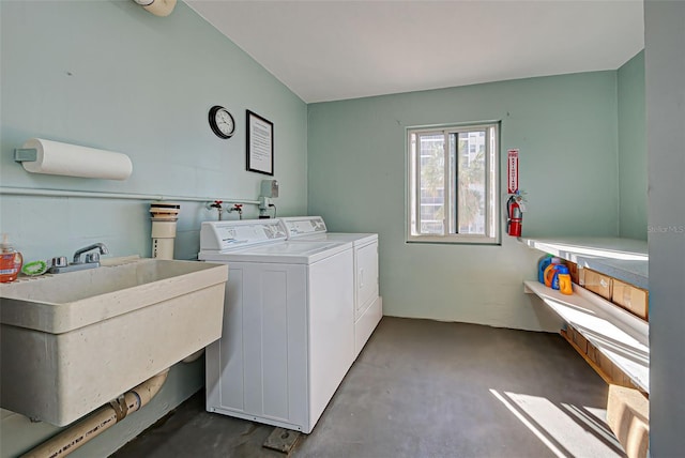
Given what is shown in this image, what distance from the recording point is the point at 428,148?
3.31m

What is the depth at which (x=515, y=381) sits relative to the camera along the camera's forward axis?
211cm

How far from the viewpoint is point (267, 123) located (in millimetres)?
2725

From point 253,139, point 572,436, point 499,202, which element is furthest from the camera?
point 499,202

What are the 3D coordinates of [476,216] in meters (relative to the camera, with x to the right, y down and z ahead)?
(1.37, -0.13, 3.17)

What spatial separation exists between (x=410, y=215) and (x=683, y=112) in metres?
2.90

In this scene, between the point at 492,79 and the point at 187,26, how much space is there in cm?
260

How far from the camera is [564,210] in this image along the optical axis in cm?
288

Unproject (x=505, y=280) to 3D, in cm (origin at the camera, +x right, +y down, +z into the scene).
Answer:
(160, 51, 303)

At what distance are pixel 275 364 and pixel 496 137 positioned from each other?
2.85m

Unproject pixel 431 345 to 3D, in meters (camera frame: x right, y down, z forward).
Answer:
(0.77, 1.00, 2.68)

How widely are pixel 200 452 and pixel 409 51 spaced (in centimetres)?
291

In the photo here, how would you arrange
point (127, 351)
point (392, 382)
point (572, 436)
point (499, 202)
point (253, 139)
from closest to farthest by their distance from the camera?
point (127, 351), point (572, 436), point (392, 382), point (253, 139), point (499, 202)

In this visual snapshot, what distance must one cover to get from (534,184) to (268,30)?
2.64 meters

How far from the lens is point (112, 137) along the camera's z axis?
148 cm

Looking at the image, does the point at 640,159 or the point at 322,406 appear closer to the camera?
the point at 322,406

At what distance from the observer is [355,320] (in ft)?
7.79

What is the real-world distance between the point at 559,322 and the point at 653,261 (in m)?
2.96

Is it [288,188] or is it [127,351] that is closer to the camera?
[127,351]

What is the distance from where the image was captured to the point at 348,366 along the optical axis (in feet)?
7.27

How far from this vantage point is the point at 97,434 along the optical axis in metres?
1.31

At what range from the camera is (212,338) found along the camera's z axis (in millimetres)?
1378
